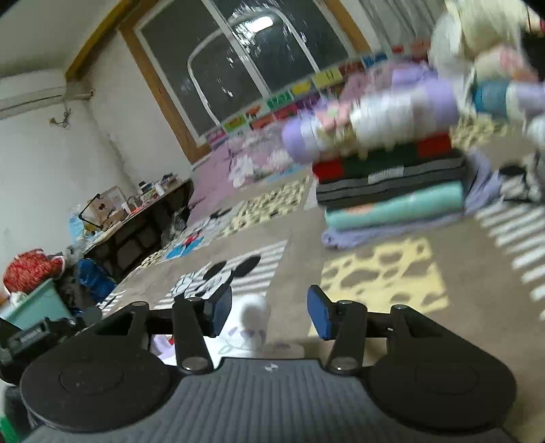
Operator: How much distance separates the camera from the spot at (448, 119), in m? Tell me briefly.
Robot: 0.20 m from the camera.
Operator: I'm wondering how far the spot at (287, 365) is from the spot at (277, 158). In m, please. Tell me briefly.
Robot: 1.30 m or so.
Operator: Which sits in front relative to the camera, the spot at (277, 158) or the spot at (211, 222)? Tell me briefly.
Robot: Looks like the spot at (211, 222).
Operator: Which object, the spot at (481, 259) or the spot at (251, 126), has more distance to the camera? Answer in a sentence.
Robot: The spot at (251, 126), it's more distant.
